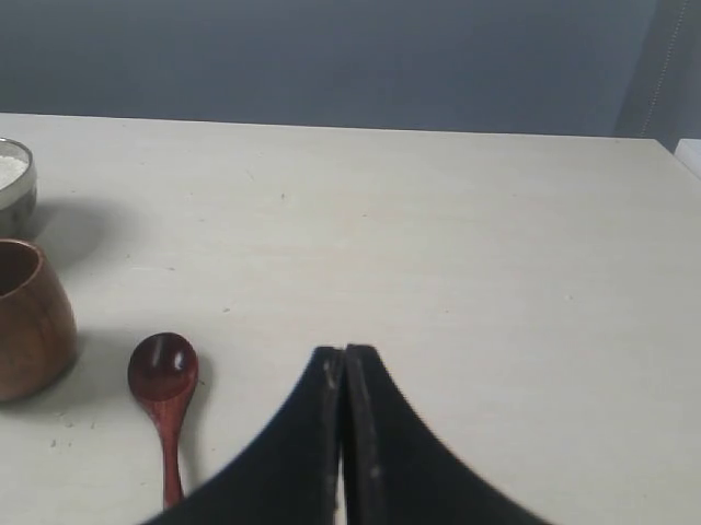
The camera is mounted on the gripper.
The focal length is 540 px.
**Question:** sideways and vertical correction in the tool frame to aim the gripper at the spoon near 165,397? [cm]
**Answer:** left by 10.4 cm, down by 12.4 cm

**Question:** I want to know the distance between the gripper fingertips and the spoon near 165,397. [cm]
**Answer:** about 23.0 cm

